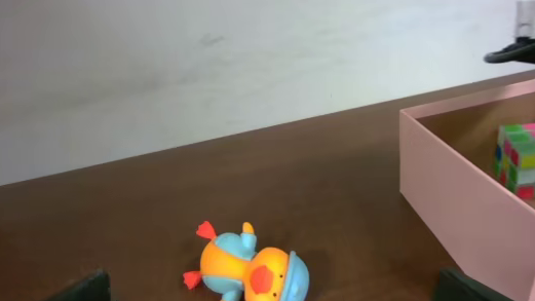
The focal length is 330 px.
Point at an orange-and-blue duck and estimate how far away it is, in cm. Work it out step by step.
Location: (265, 275)
Endpoints: (201, 255), (307, 287)
Apparent size = sqrt((307 - 201)^2 + (287 - 255)^2) = 111 px
True size ≈ 9.7 cm
Depth = focal length * true size / apparent size = 330 * 9.7 / 111 = 28.8 cm
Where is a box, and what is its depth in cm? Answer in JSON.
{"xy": [525, 245], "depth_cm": 20.3}
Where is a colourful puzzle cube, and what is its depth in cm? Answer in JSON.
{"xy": [523, 174], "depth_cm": 31.4}
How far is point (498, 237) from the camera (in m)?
0.226
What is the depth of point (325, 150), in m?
0.506
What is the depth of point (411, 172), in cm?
34.4
